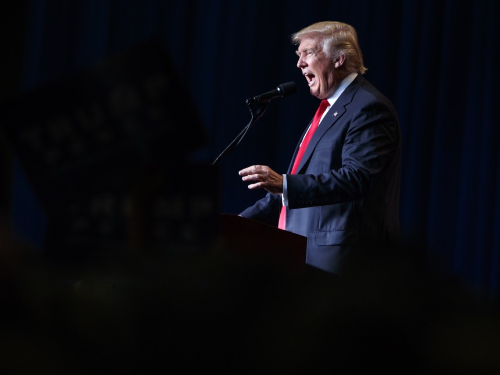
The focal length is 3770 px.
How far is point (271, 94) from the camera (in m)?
11.579
